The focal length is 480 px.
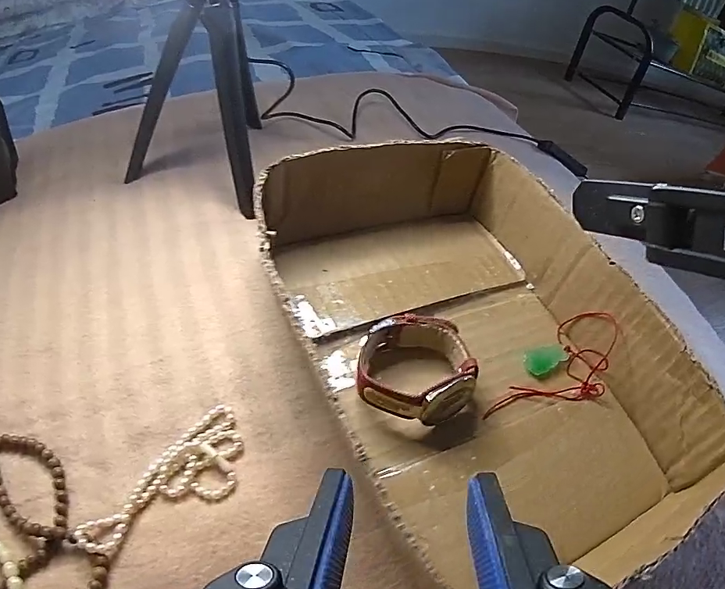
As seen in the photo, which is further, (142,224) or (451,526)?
(142,224)

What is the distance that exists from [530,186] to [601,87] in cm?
183.8

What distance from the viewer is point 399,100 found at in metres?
0.491

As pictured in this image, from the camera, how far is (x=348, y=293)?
27.6cm

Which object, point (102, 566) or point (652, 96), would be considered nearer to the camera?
point (102, 566)

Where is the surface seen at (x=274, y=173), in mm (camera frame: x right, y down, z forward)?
(-50, -69, 265)

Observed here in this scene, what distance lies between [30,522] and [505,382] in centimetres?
25.9

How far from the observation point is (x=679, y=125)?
1672 millimetres

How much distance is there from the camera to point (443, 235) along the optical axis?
325 mm

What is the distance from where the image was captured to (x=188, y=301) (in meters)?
0.272

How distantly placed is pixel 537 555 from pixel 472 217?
0.961 feet

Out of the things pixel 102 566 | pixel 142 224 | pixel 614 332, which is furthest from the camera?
pixel 142 224

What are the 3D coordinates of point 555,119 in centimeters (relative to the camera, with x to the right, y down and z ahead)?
(58.9, -57.1, 136.3)

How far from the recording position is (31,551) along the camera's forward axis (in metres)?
0.160

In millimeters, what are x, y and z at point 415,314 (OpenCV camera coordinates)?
(30, 11, 274)

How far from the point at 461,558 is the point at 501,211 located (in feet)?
0.742

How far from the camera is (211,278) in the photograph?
0.287 metres

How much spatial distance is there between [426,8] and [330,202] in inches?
64.11

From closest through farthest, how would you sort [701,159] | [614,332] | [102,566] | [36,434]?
[102,566], [36,434], [614,332], [701,159]

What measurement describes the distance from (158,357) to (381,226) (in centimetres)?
16.7

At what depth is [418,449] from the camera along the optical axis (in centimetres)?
21.9

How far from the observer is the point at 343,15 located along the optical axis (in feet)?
2.637

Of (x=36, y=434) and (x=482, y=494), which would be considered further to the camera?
(x=36, y=434)
